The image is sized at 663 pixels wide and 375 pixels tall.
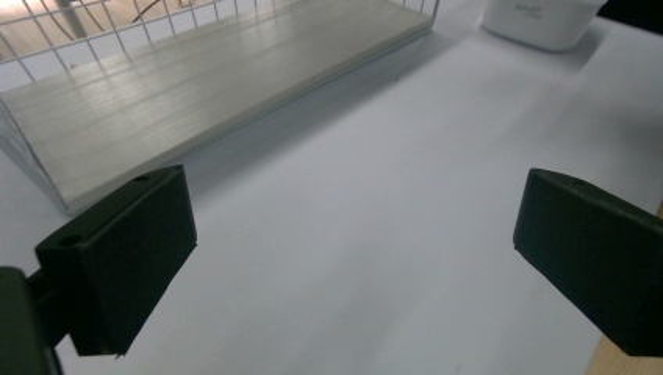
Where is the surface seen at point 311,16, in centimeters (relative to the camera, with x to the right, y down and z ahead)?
(-2.2, -19.1, 37.6)

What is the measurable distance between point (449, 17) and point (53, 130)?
1.406 feet

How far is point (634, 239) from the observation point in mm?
64

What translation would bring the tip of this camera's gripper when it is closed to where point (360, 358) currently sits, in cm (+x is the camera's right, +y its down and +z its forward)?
(0.4, 8.2, 5.4)

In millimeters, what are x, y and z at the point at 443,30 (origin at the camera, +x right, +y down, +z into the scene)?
(133, -187, 402)

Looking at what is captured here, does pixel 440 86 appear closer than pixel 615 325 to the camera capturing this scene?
No

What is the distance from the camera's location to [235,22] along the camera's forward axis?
360mm

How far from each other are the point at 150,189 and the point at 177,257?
0.060ft

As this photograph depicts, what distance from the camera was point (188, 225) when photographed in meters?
0.089

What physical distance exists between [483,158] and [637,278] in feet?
0.691

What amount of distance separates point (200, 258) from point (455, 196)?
17.1cm

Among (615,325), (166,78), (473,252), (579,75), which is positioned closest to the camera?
(615,325)

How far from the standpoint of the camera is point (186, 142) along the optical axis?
24.0 centimetres

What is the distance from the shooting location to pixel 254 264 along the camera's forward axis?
0.196 m

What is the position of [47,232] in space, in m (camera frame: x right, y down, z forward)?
(-0.172, 0.027, 0.204)

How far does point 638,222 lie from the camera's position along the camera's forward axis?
0.208 ft

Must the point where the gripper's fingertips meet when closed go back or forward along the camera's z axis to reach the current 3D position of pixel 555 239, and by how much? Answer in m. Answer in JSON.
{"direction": "back", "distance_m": 0.031}

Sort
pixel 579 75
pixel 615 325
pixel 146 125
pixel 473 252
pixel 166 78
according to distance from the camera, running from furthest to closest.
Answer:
pixel 579 75, pixel 166 78, pixel 146 125, pixel 473 252, pixel 615 325

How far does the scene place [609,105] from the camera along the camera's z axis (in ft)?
1.035

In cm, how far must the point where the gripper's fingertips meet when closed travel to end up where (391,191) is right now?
12.9

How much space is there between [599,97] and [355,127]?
24.5cm

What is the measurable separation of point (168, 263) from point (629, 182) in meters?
0.316

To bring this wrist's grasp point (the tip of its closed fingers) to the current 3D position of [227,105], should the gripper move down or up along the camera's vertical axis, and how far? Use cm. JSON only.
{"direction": "up", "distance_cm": 6.7}

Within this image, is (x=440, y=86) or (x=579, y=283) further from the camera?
(x=440, y=86)

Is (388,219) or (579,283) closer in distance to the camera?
(579,283)

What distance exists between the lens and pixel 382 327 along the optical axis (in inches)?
6.94

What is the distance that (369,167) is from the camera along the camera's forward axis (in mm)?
250
